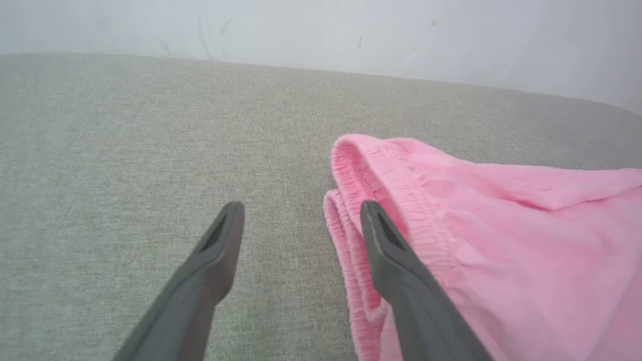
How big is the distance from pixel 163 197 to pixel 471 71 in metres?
0.627

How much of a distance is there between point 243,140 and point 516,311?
19.6cm

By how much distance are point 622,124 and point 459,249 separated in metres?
0.523

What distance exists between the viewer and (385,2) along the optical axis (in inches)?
18.71

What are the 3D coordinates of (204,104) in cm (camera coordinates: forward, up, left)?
(26.4, 6.9, 10.5)

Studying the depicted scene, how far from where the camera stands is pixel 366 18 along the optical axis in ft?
1.606

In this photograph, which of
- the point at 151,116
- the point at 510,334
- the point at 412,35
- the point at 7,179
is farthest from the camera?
the point at 412,35

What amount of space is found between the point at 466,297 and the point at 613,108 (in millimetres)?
611

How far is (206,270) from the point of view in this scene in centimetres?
7.6

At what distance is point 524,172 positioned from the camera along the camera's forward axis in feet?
0.740

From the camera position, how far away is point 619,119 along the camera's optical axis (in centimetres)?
45.3

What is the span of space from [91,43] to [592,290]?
635 mm

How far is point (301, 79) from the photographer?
0.347 meters

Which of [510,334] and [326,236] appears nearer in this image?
[510,334]

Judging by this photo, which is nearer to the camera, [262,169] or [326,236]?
[326,236]

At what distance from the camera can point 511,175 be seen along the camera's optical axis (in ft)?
0.717

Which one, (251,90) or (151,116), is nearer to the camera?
(151,116)

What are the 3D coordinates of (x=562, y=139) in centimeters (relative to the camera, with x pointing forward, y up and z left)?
(33.7, 4.6, -27.3)

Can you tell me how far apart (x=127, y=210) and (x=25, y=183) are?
0.072m

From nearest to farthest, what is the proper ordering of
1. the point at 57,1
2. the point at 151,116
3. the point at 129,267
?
the point at 129,267 → the point at 151,116 → the point at 57,1

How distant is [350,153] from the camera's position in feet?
0.551

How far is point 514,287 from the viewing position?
0.120 meters

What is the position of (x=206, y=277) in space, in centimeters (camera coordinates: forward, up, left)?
(7.6, -2.5, 2.9)
